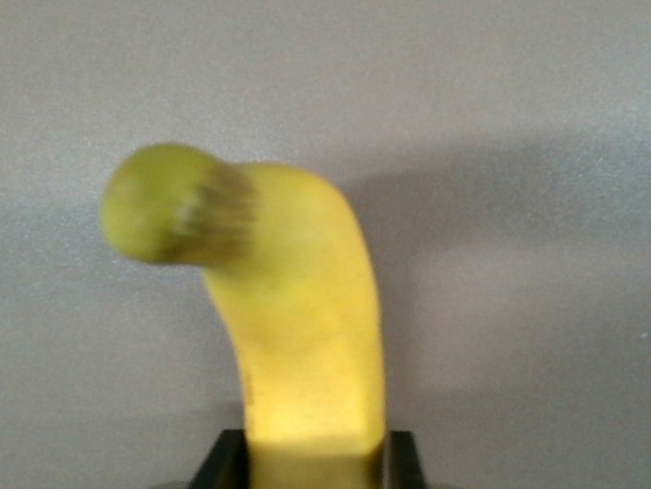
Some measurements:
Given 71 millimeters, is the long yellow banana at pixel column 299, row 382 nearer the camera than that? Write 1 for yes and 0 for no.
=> 0
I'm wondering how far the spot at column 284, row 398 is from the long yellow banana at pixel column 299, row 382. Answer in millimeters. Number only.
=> 7
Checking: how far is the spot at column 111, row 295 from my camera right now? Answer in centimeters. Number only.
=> 17.4
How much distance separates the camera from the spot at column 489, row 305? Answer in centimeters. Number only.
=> 16.3
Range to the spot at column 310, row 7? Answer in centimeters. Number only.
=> 16.1
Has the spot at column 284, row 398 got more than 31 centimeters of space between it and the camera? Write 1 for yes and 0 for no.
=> 0
